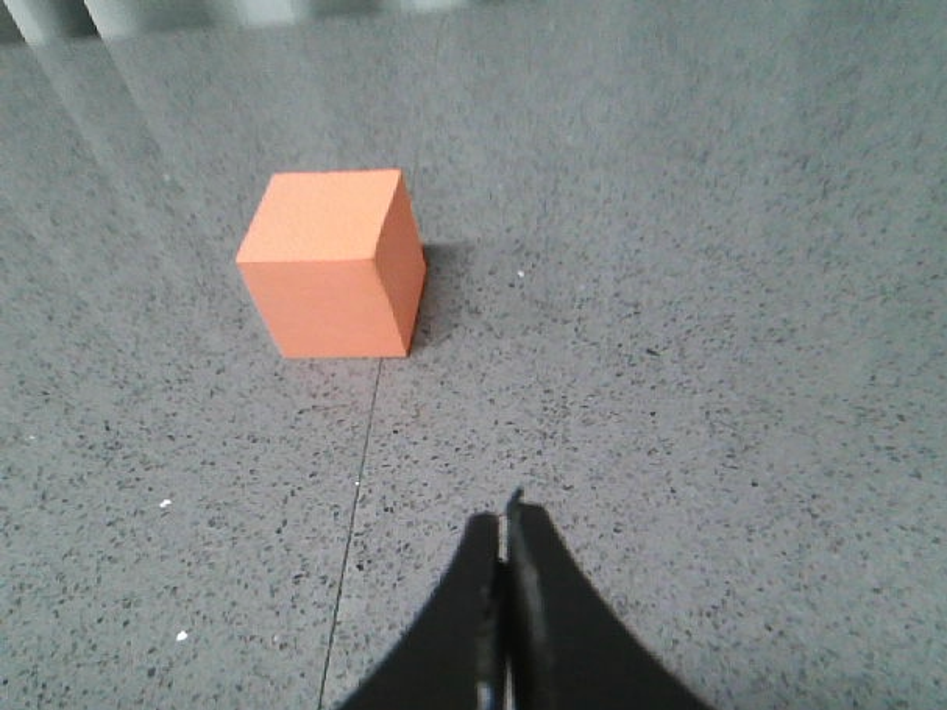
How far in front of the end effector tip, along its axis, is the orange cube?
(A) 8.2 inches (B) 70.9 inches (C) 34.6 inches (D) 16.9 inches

A

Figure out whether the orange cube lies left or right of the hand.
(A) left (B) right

A

